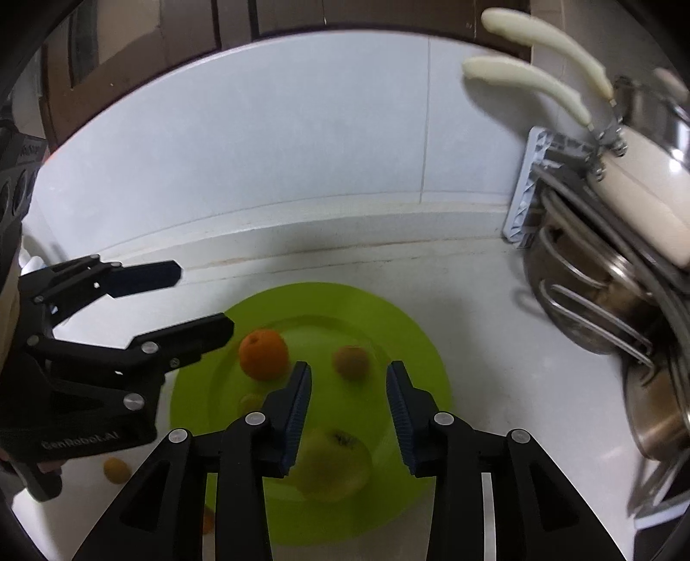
Q: In top-left-origin pixel coordinates, would checking whether the y of the small brown round fruit located at (350, 361) is below the y of the small green fruit located at (331, 468) numerically return true?
A: yes
Q: Suppose a sound pulse were emitted from the camera. Which would it hit later, the small orange fruit located at (264, 359) or the small green fruit located at (331, 468)?
A: the small orange fruit
Q: After a quarter turn clockwise of the image, which of the small brown round fruit located at (350, 361) or the small green fruit located at (331, 468) lies closer to the right edge?
A: the small brown round fruit
Q: Under the rule 'ignore the small green fruit located at (331, 468) unless it is the nearer of it and the small brown round fruit located at (350, 361) to the lens', is the small green fruit located at (331, 468) ignored?
A: no
